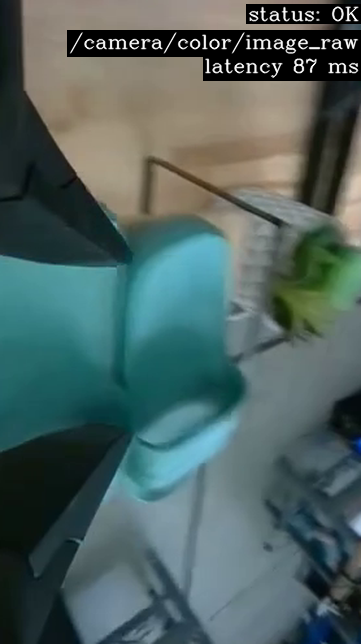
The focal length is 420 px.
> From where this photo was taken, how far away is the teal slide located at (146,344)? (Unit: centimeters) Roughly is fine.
approximately 27 centimeters
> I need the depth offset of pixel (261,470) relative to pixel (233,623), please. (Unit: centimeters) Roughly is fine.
approximately -155 centimeters
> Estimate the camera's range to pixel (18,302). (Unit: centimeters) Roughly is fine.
approximately 21 centimeters
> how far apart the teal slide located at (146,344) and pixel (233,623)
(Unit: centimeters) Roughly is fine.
approximately 551 centimeters
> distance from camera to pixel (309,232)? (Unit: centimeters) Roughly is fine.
approximately 40 centimeters
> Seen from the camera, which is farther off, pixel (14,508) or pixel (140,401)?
pixel (140,401)
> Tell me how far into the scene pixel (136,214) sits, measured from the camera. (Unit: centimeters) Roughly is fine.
approximately 43 centimeters
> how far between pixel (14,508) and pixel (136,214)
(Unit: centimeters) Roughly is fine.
approximately 38 centimeters
